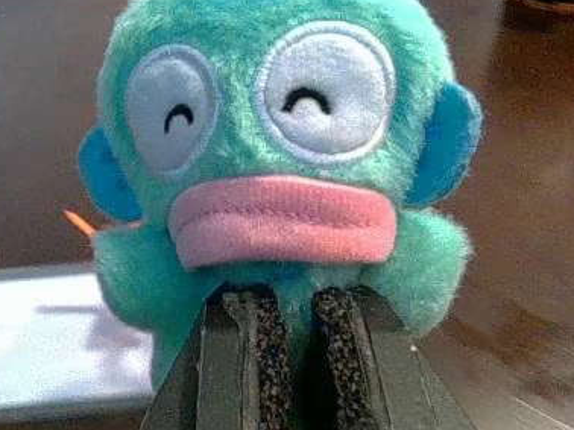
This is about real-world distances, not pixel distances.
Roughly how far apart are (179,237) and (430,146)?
0.05 m

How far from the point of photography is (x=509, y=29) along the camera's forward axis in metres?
0.43

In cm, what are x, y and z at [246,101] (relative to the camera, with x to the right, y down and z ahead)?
(-0.7, -1.8, 9.8)

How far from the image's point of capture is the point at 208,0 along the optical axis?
103mm

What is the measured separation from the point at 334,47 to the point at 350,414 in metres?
0.06

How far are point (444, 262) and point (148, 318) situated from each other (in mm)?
55

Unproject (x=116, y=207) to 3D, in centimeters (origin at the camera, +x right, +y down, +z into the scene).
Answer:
(-3.5, -0.2, 12.1)

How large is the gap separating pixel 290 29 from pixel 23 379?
5.43 inches

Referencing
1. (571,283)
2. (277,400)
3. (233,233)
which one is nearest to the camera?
(277,400)

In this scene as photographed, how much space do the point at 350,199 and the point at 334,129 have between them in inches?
0.46

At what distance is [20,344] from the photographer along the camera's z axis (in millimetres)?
189

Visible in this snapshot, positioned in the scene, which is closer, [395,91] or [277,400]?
[277,400]

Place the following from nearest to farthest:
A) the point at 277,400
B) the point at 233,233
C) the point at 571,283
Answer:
the point at 277,400 < the point at 233,233 < the point at 571,283

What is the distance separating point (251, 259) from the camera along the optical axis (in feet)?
0.32

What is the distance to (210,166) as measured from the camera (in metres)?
0.10

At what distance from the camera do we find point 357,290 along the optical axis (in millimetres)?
100

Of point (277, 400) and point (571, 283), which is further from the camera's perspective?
point (571, 283)

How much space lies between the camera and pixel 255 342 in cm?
8.1

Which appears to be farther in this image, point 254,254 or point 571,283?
point 571,283

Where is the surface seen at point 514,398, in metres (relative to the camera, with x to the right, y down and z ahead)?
(0.062, 0.051, 0.177)

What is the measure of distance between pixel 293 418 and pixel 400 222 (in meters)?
0.04

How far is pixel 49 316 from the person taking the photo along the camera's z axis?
0.646 feet

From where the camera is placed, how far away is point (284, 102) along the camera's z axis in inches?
3.94
